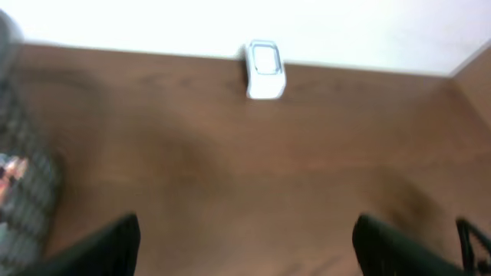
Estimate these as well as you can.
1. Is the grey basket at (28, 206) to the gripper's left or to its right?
left
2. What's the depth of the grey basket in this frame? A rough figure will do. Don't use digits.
thirty-one centimetres
